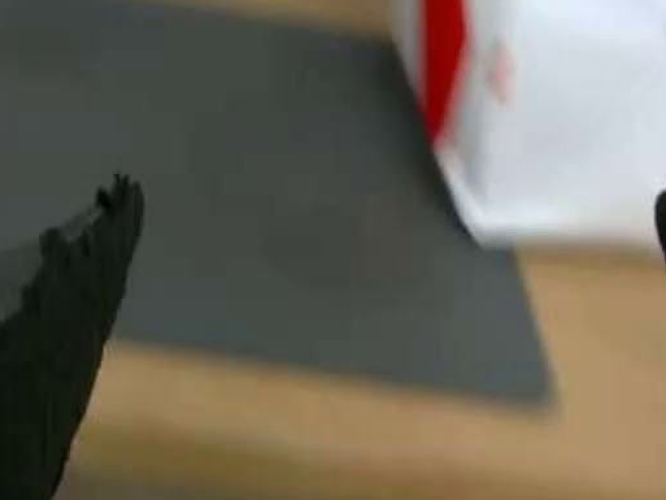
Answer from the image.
- Camera distance of the surface at (301, 478)?
- 26.9 cm
- Camera distance of the surface at (72, 346)?
- 9.9 cm
- Camera distance of the surface at (474, 178)?
- 36.3 cm
- Camera distance of the surface at (242, 161)?
- 42.4 cm
- Camera distance of the surface at (9, 499)?
- 8.3 cm
